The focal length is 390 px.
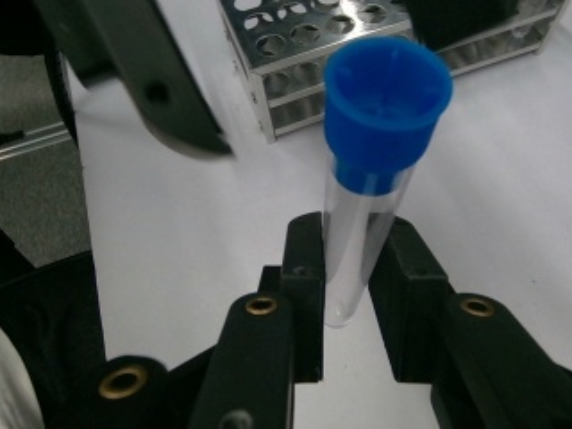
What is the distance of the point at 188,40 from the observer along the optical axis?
0.363 metres

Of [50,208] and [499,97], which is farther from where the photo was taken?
[50,208]

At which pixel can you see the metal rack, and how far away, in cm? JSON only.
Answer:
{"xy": [304, 54], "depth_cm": 23.9}

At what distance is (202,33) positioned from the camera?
14.38 inches

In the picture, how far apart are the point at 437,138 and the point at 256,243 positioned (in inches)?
6.08

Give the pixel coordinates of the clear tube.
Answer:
(367,222)

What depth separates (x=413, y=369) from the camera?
2.95 inches

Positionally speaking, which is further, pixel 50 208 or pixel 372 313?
pixel 50 208

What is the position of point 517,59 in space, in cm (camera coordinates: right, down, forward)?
(19.4, -12.9, 31.2)

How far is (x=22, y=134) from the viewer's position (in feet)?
4.019

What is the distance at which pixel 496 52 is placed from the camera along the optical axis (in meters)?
0.300

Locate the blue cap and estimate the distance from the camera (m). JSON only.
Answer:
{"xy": [386, 99], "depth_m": 0.053}

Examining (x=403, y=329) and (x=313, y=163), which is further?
(x=313, y=163)

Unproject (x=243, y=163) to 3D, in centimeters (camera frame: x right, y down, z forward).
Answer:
(-3.1, -3.8, 29.3)

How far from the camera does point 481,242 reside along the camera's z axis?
24.3 centimetres

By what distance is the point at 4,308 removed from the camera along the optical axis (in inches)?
15.22

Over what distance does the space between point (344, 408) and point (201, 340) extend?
9.1 cm

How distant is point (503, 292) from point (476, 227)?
44mm

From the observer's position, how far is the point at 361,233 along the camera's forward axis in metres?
0.069
